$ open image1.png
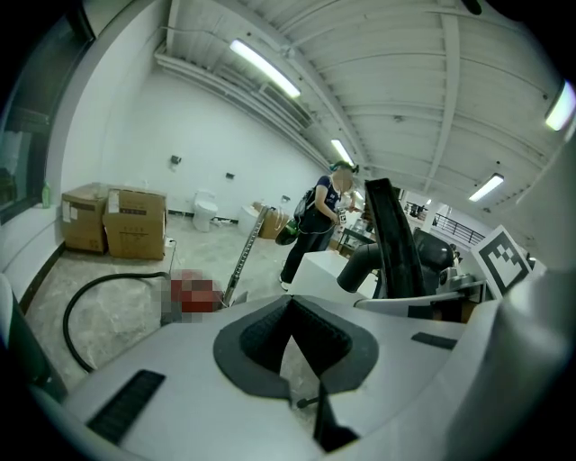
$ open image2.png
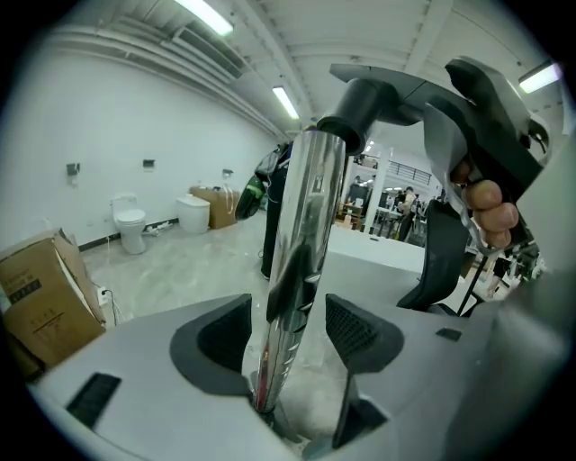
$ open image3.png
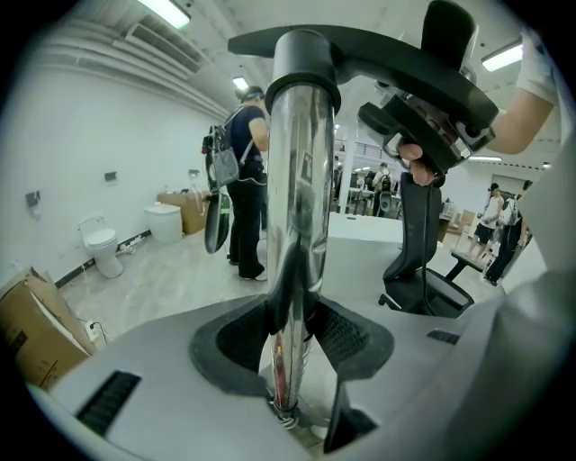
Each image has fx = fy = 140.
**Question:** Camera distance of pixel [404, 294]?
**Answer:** 0.52 m

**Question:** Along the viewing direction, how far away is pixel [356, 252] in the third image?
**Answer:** 0.87 m

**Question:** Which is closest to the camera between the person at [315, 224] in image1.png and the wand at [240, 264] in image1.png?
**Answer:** the wand

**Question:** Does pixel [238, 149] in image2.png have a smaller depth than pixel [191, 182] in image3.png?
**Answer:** nope

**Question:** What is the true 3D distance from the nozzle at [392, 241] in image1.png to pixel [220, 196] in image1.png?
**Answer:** 3.02 m

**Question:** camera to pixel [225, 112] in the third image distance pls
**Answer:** 2.43 m

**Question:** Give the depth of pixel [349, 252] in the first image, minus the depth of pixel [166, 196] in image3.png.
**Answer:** 2.24 m

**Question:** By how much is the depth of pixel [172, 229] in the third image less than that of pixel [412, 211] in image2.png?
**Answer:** 1.03 m

